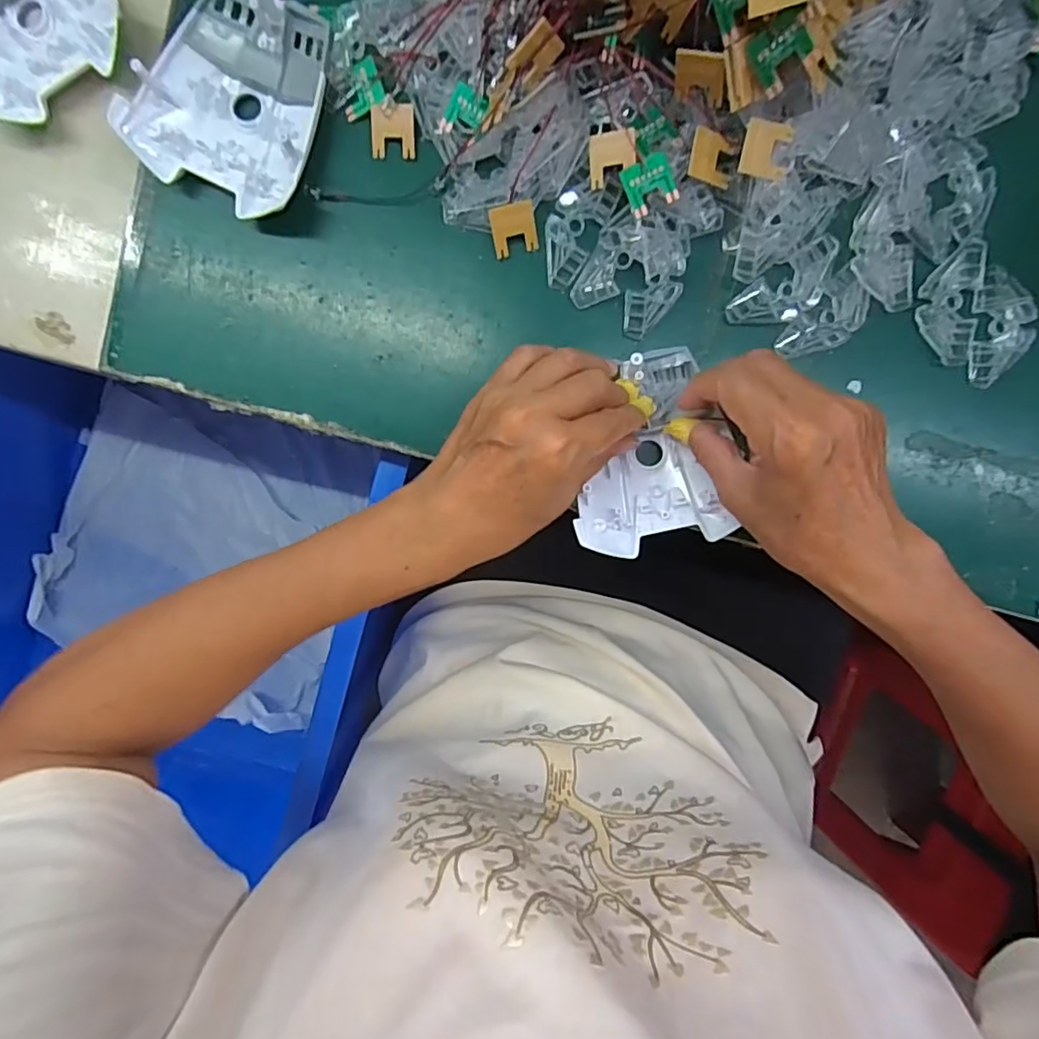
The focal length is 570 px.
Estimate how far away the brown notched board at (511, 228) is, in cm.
32.2
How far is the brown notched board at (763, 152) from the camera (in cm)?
29.4
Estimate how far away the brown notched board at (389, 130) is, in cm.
31.9
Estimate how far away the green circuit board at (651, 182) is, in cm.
29.9
